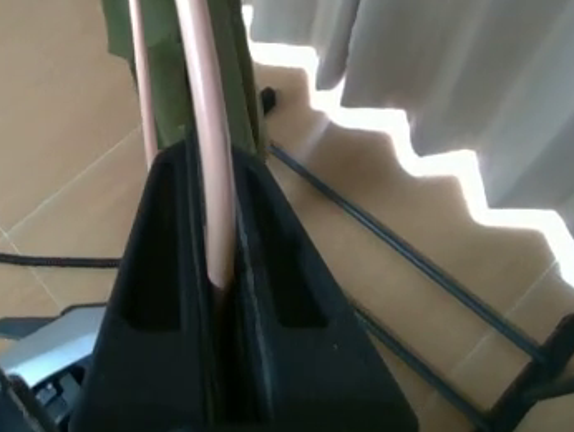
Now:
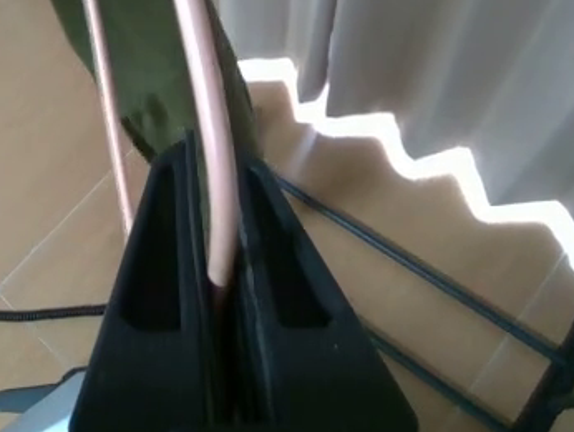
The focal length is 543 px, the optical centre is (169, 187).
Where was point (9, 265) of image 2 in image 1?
[20, 214]
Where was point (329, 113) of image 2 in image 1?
[343, 103]
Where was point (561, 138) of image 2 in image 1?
[565, 145]
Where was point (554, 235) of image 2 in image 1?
[548, 242]
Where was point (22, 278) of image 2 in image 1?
[31, 227]
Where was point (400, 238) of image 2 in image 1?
[399, 229]
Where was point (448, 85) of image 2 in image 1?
[462, 83]
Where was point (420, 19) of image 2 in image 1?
[441, 13]
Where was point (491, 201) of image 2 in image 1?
[490, 205]
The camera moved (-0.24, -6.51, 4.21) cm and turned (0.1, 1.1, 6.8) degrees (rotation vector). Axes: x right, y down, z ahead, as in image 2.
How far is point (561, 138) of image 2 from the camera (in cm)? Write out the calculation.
Same point in image 1: (565, 145)
Lens distortion: small
Without the rotation = (565, 145) rotated by (-0.1, -1.1, -6.8) degrees = (542, 101)
Shift in y = 101 − 138 = -37 px
Pixels from centre = 101 − 187 = -86 px
Depth = (focal length × move down − pixels from centre × move ahead) / shift = (543 × (-6.51) − (-86) × 4.21) / (-37) = (-3534.93 − (-362.06)) / (-37) = -3172.87 / (-37) = 85.8 cm
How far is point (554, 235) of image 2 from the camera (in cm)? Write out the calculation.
Same point in image 1: (548, 242)
Lens distortion: small
Without the rotation = (548, 242) rotated by (-0.1, -1.1, -6.8) degrees = (537, 198)
Shift in y = 198 − 235 = -37 px
Pixels from centre = 198 − 187 = 11 px
Depth = (focal length × move down − pixels from centre × move ahead) / shift = (543 × (-6.51) − 11 × 4.21) / (-37) = (-3534.93 − 46.31) / (-37) = -3581.24 / (-37) = 96.8 cm
